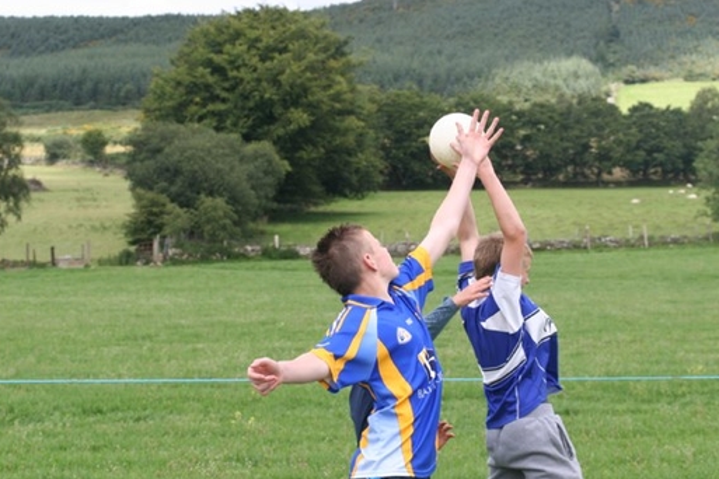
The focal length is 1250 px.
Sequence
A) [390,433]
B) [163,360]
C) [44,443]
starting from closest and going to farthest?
[390,433] < [44,443] < [163,360]

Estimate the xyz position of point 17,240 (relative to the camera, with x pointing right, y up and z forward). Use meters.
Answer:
(-19.77, -0.04, 72.79)

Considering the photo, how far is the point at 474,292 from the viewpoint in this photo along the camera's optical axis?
6548 mm

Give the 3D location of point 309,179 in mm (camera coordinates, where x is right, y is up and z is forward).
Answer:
(-3148, 3717, 78348)

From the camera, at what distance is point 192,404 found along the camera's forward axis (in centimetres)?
1556

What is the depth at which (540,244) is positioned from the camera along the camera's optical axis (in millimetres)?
63567

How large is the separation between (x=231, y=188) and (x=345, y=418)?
49.8 metres

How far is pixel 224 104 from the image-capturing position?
255 feet

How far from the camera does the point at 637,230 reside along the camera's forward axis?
72.5m

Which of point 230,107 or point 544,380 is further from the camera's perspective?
point 230,107

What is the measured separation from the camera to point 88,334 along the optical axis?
25.0 metres

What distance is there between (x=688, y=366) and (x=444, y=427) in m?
13.1

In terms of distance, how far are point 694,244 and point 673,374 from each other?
47305 millimetres

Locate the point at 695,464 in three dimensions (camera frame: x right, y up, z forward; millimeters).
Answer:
(3083, -2062, 11428)

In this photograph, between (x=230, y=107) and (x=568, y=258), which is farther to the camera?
(x=230, y=107)

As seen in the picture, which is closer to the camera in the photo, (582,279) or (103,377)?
(103,377)

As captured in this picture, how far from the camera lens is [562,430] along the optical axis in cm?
686

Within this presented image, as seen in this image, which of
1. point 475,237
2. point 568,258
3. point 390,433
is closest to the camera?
point 390,433

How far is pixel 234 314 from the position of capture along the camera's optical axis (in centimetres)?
2962

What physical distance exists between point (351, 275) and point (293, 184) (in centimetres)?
7276

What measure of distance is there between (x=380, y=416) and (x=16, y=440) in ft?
26.8

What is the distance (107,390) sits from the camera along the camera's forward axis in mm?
16793

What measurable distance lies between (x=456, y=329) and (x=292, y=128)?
50.8 meters
